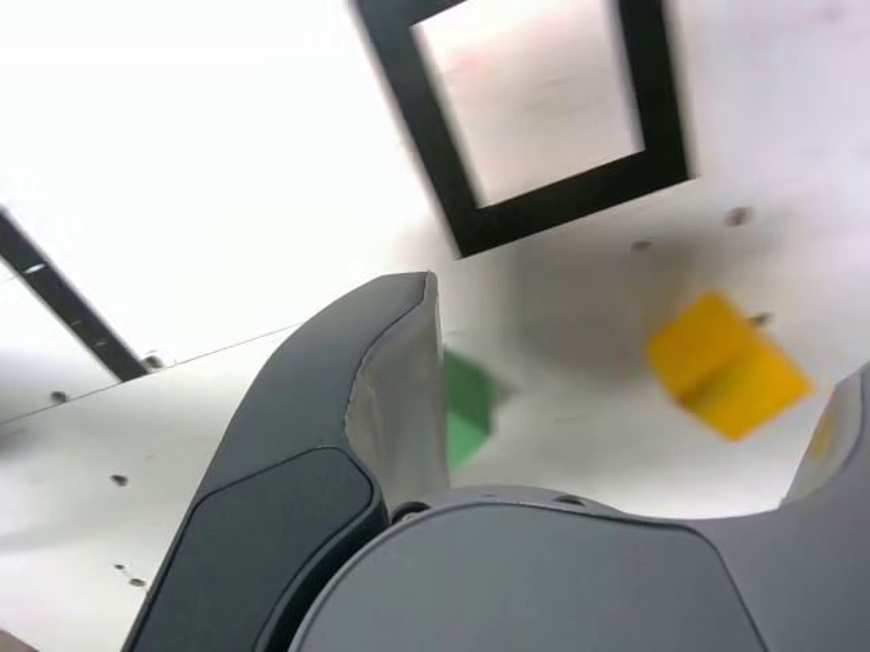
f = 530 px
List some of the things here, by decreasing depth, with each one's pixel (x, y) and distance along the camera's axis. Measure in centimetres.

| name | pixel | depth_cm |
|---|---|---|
| green block | [469, 391] | 24.4 |
| yellow cube | [710, 359] | 21.5 |

